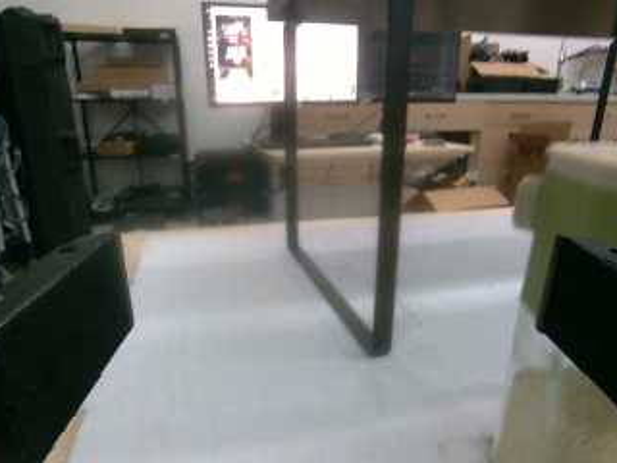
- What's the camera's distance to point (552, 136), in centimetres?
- Close to 281.8 cm.
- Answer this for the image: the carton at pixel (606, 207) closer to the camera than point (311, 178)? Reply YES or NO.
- YES
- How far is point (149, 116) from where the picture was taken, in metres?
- 2.905 m, roughly.
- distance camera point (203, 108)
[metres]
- Depth: 2.897 m.
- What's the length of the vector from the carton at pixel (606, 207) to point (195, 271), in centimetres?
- Best guess: 30.5 cm.
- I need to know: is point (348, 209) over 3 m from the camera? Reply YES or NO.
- NO
